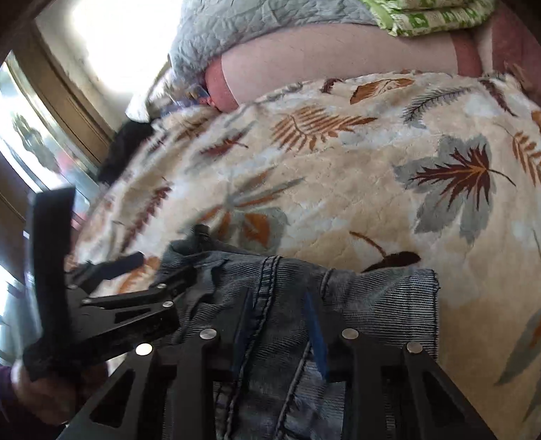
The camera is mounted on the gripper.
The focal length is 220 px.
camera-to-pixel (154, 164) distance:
432 mm
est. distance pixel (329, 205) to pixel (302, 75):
427 mm
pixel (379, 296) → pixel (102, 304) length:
179 mm
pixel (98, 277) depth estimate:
154 mm
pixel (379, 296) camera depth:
106 mm
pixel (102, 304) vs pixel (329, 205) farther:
pixel (329, 205)
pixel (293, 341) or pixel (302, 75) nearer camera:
pixel (293, 341)
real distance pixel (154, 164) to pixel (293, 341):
469 mm
